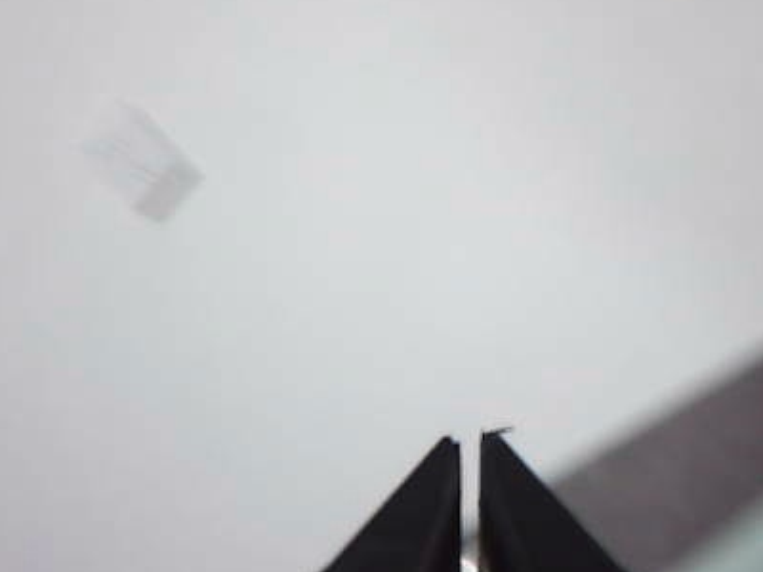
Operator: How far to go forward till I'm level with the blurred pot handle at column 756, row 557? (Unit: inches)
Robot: approx. 6.2 in
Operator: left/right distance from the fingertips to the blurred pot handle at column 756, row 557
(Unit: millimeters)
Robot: right 109 mm
